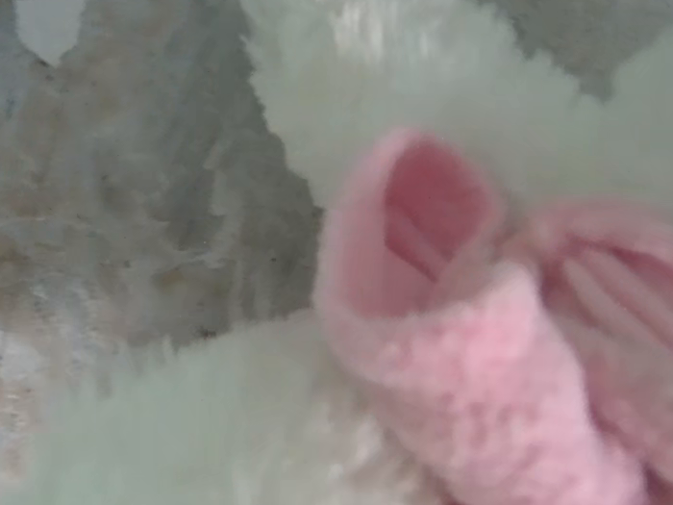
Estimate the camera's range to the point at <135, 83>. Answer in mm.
Roughly 154 millimeters from the viewpoint.
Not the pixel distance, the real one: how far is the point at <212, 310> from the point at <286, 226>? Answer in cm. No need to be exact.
It's about 3 centimeters.
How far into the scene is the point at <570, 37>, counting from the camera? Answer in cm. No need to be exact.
It's roughly 20 centimeters from the lens.
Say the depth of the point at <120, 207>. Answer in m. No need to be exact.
Maybe 0.15 meters.
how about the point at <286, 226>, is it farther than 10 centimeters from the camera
yes
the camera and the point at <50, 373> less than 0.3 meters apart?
yes
